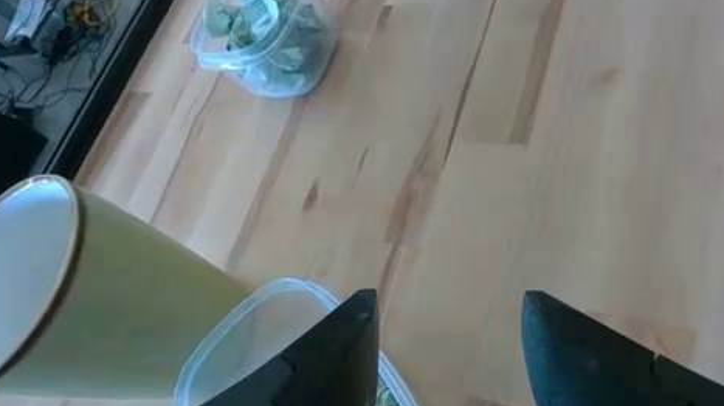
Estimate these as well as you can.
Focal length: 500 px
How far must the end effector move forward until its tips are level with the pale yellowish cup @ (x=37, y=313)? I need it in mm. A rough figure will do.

64

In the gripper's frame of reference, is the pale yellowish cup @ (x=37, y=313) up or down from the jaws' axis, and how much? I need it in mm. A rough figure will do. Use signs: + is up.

-38

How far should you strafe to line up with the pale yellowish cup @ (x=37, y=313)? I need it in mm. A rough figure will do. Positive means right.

-146

